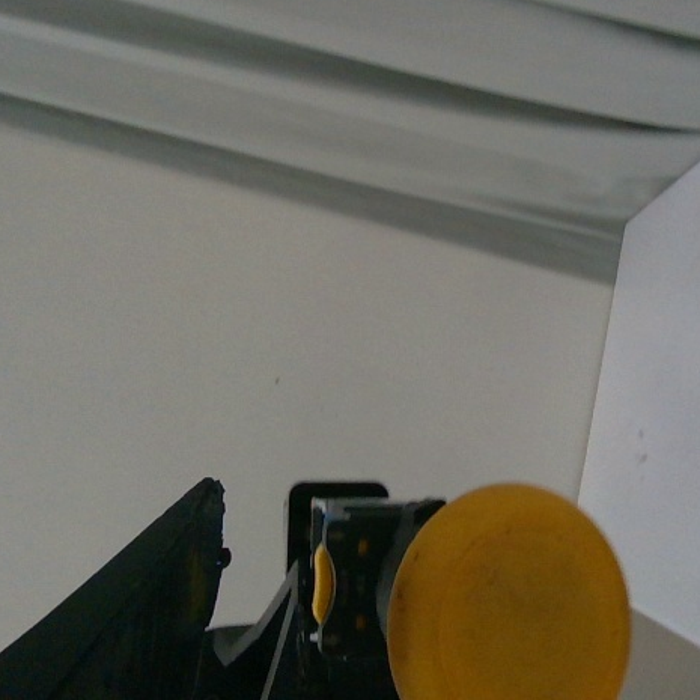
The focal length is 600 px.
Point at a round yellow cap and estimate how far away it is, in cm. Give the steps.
Pixel: (509, 605)
Endpoints: (393, 592), (625, 592)
Span in the image = 625 - 393 = 232 px
True span ~ 3.2 cm
Distance = focal length * true span / span in the image = 600 * 3.2 / 232 = 8.3 cm
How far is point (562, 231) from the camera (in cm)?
84.5
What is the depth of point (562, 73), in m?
0.533
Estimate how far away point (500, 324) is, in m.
0.825
